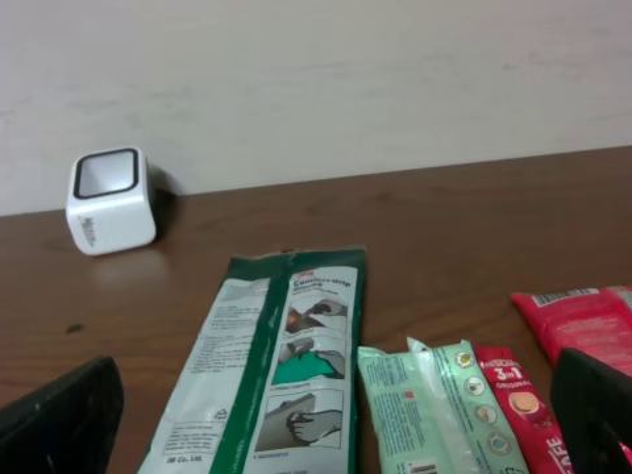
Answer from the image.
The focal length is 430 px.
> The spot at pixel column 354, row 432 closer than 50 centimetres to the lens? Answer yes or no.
yes
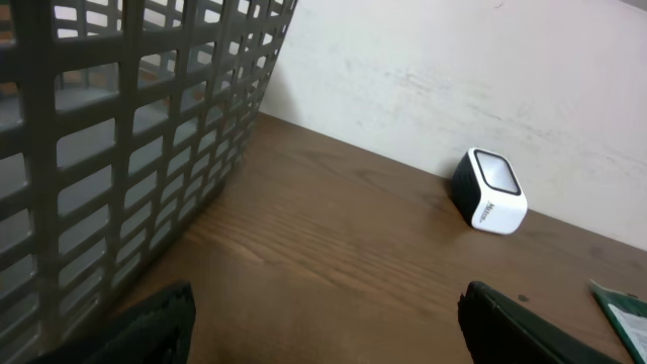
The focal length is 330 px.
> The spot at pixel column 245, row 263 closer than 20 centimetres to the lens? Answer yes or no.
no
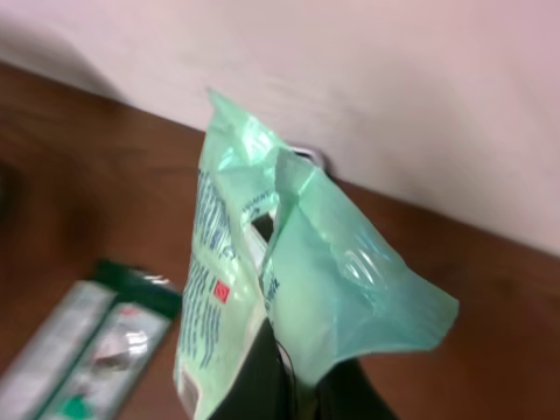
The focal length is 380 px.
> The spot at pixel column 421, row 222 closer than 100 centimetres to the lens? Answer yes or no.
yes
